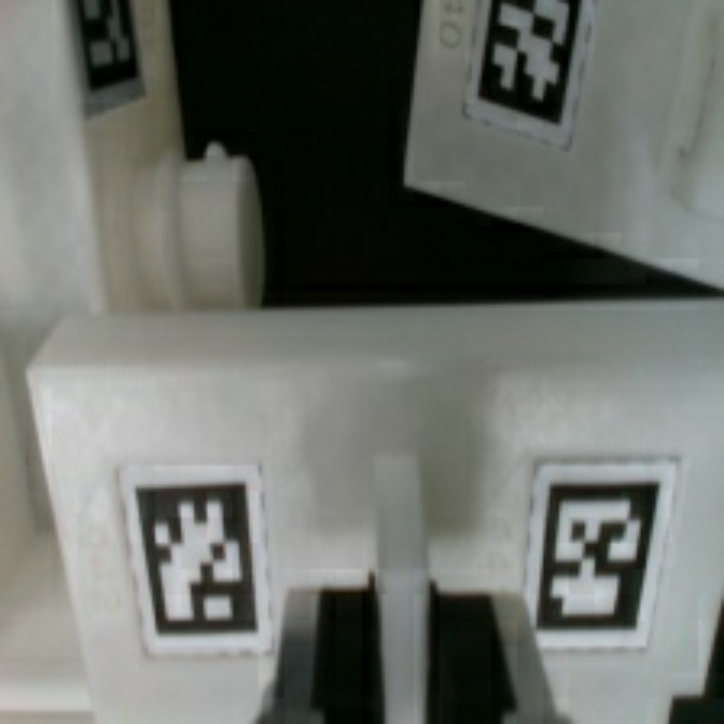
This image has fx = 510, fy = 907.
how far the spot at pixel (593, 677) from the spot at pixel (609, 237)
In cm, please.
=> 6.3 centimetres
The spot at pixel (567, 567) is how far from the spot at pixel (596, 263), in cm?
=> 7.0 centimetres
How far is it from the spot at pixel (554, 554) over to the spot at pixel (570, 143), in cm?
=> 6.2 centimetres
